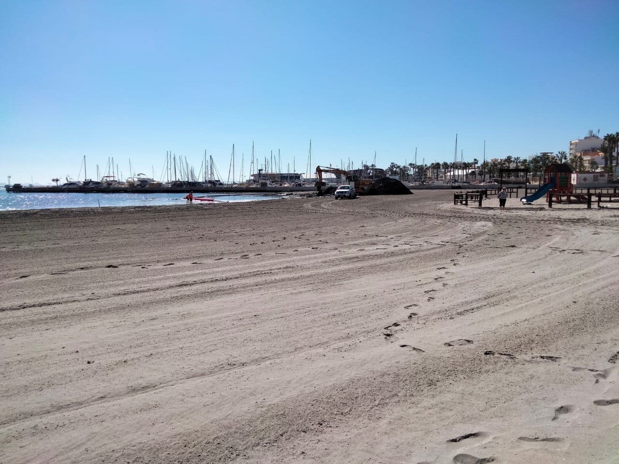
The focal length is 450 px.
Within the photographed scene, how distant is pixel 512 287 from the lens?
7801 millimetres

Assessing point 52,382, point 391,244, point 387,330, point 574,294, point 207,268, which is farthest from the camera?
point 391,244

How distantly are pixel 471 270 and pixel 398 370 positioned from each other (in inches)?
211

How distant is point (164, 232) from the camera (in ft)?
56.5

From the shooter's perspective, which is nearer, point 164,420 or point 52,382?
point 164,420

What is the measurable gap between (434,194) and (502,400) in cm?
5880

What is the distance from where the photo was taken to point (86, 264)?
1034 cm

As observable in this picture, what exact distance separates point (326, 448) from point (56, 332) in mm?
4021

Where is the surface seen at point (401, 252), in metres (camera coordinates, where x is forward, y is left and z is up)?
(11.68, -2.39, -0.53)

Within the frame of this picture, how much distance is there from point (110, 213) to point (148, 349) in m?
27.4

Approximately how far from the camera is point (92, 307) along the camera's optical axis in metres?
6.69

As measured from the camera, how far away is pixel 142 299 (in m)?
7.12

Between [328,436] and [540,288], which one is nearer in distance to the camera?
[328,436]

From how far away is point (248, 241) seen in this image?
46.9ft

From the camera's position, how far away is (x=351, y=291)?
7.62m

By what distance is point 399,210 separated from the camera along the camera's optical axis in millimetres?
29203

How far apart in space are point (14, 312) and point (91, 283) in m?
1.87

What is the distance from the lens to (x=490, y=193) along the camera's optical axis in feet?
163

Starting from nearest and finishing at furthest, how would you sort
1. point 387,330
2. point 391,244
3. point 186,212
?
point 387,330 < point 391,244 < point 186,212

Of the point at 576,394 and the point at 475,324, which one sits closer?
the point at 576,394

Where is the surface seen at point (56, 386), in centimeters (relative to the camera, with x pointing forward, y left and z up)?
(417, 234, -144)

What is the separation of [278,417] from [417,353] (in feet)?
6.22

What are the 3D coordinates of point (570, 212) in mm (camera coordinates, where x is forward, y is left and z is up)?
(23016, -13346, 977)
